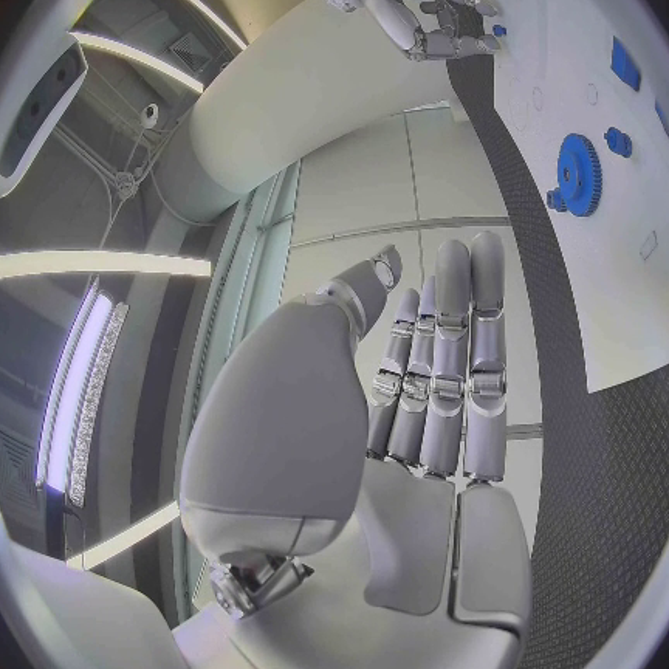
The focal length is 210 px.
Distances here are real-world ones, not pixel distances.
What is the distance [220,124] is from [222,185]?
1.677ft

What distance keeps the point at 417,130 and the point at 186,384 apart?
7.224 ft

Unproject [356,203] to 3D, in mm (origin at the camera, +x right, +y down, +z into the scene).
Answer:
(137, -661, 1229)

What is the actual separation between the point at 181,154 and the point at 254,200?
106.3 cm

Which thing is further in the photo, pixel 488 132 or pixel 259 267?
pixel 259 267

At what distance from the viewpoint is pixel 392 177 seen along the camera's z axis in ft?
3.817

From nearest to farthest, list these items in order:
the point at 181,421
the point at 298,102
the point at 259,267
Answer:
1. the point at 298,102
2. the point at 181,421
3. the point at 259,267

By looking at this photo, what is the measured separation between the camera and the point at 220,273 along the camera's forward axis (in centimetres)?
175.3

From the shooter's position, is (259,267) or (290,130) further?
(259,267)

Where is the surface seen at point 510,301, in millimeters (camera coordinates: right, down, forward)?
(801, -124, 757)

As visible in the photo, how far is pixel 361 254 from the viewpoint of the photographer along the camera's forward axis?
1131mm

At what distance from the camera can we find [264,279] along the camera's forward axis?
196.0 cm

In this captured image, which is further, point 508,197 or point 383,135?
point 383,135

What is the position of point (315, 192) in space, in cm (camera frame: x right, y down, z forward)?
(-14.8, -83.0, 141.5)

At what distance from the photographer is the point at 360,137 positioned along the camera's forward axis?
137.6 cm

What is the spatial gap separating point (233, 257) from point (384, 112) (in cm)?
165.7

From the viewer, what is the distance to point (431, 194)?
103.0 centimetres

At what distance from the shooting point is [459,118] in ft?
3.052

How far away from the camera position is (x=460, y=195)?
95.3cm

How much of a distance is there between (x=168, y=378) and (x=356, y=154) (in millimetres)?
2002

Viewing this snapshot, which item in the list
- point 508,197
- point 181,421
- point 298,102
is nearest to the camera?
point 508,197

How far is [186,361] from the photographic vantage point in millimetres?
1382

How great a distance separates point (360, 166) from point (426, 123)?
0.575m
